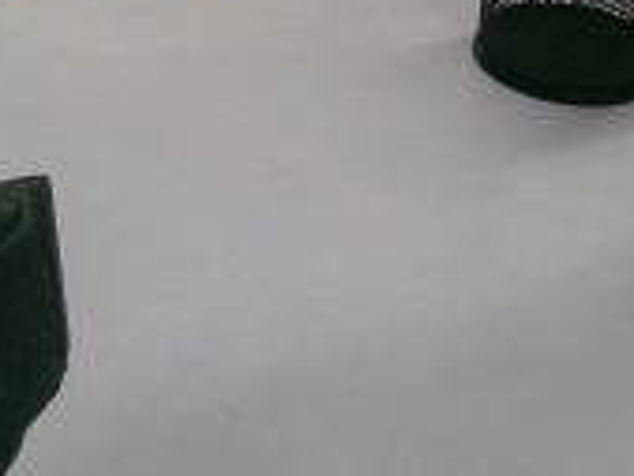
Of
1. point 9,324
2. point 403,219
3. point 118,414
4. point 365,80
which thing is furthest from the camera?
point 365,80

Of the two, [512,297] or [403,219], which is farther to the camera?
[403,219]

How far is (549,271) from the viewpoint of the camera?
251 millimetres

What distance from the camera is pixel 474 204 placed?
10.87 inches

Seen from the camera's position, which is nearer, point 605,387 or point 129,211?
point 605,387

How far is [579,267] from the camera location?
0.253 meters

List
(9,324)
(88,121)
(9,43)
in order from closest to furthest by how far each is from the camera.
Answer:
(9,324) → (88,121) → (9,43)

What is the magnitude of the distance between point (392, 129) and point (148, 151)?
9.2 centimetres

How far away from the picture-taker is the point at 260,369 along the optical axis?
0.735 feet

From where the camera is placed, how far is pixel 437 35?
0.368 meters

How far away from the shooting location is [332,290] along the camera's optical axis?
246 millimetres

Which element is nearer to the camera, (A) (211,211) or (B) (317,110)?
(A) (211,211)

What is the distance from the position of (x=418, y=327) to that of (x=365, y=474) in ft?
0.162

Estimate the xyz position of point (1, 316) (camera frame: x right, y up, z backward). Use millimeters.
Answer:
(-30, -7, -80)

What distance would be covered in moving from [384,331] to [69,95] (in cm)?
17.3

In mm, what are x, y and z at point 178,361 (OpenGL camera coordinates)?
(-37, -33, -226)

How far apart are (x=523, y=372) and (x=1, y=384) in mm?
167

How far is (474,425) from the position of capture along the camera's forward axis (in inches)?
8.25

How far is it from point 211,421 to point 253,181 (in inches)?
3.90

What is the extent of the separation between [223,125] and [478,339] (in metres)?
0.136

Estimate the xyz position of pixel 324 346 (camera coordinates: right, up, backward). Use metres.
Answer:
(0.002, -0.030, -0.230)

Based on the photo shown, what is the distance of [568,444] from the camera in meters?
0.205

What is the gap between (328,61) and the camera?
0.350 meters
